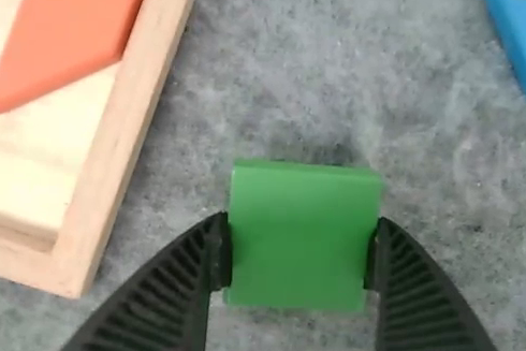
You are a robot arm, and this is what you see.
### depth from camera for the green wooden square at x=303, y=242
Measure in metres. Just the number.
0.122

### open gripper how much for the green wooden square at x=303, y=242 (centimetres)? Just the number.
3.4

